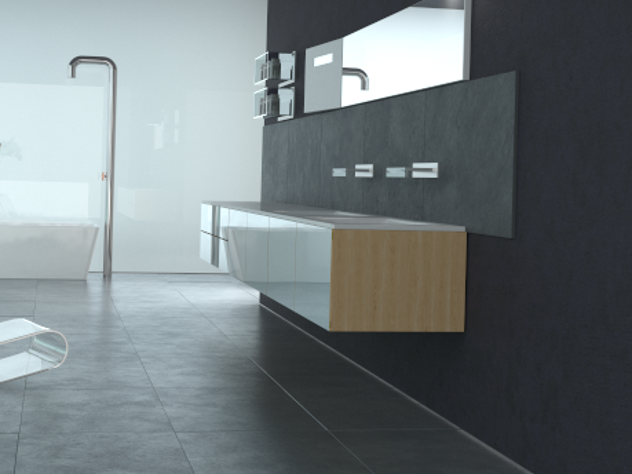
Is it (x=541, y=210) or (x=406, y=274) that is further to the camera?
(x=406, y=274)

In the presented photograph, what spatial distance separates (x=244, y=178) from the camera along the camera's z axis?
654 inches

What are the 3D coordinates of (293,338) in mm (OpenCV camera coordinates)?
(-184, 833, 10136)

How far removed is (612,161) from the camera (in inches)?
192

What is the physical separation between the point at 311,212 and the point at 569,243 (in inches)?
154

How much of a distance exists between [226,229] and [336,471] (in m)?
4.74

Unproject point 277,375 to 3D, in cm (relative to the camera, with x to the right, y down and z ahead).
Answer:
(-26, 92, 820)

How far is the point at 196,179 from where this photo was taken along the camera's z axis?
54.1ft

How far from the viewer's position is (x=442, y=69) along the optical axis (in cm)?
685

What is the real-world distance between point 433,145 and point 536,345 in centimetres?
181

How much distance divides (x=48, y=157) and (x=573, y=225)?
1180 centimetres

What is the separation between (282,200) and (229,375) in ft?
12.0

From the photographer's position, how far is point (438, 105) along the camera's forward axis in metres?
6.97

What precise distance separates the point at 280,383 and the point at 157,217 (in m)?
8.81

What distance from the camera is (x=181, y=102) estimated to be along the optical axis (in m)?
16.4

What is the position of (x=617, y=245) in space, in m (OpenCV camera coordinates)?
(1.18, 0.03, 4.82)

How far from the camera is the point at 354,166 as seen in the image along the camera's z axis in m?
8.86

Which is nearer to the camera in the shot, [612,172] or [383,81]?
[612,172]

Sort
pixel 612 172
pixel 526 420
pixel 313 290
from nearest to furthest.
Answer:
pixel 612 172 → pixel 526 420 → pixel 313 290

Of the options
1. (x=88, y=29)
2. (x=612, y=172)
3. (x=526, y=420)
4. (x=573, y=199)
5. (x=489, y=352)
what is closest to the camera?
(x=612, y=172)

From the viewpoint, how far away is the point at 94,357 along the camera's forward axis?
8730mm

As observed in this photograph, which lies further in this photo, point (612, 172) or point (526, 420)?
point (526, 420)

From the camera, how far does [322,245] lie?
6547 mm
